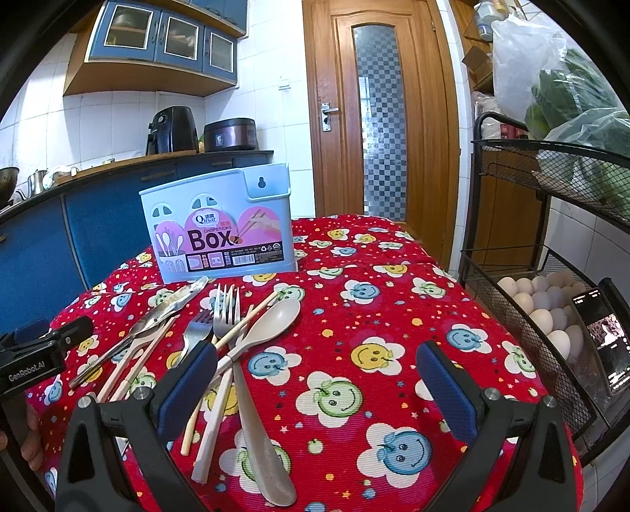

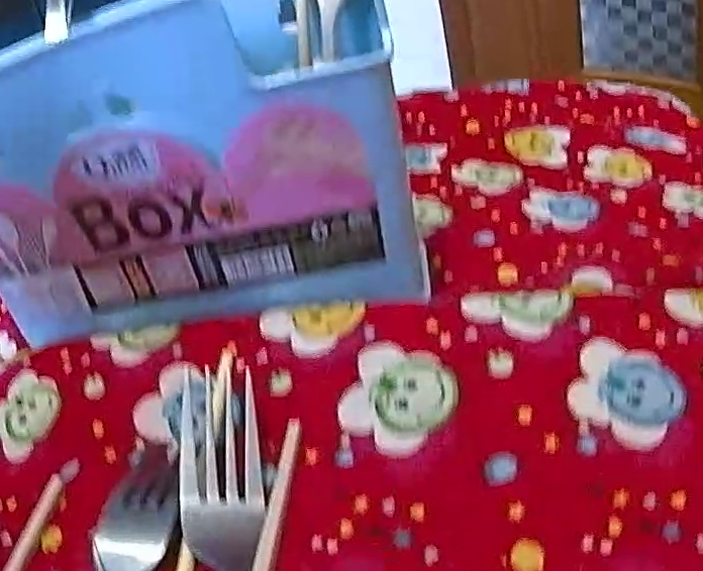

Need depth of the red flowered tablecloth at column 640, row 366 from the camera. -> In this image, the depth of the red flowered tablecloth at column 640, row 366 is roughly 18.6cm.
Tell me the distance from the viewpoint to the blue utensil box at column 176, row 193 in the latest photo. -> Seen from the camera, the blue utensil box at column 176, row 193 in the latest photo lies at a depth of 21.3cm.
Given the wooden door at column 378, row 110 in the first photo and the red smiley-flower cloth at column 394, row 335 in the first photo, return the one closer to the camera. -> Looking at the wooden door at column 378, row 110 in the first photo and the red smiley-flower cloth at column 394, row 335 in the first photo, what sits nearer the lens is the red smiley-flower cloth.
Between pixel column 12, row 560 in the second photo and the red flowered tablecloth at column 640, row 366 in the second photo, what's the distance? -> The straight-line distance between pixel column 12, row 560 in the second photo and the red flowered tablecloth at column 640, row 366 in the second photo is 21.4cm.
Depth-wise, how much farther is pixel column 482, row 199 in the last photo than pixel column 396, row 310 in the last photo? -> Subtracting the depth of pixel column 396, row 310 in the last photo from that of pixel column 482, row 199 in the last photo gives 9.5cm.
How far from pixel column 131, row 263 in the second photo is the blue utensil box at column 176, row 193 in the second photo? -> In the real scene, the blue utensil box at column 176, row 193 in the second photo and pixel column 131, row 263 in the second photo are separated by 3.9cm, point to point.
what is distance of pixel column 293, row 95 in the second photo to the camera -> The camera sees pixel column 293, row 95 in the second photo at a depth of 19.8cm.
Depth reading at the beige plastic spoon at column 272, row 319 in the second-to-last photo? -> The beige plastic spoon at column 272, row 319 in the second-to-last photo has a depth from the camera of 19.9cm.
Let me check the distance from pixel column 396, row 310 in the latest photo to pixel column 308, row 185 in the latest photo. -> As the crow flies, pixel column 396, row 310 in the latest photo to pixel column 308, row 185 in the latest photo is 5.4cm.
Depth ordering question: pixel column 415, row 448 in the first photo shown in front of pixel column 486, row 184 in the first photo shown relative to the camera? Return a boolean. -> true
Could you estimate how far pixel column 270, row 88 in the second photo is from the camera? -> From the lens, pixel column 270, row 88 in the second photo is about 19.5cm away.
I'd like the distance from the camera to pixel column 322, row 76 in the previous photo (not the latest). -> Pixel column 322, row 76 in the previous photo (not the latest) lies at roughly 106.4cm from the camera.
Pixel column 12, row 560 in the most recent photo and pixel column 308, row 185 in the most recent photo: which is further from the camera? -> Of pixel column 12, row 560 in the most recent photo and pixel column 308, row 185 in the most recent photo, the camera is farther from pixel column 308, row 185 in the most recent photo.
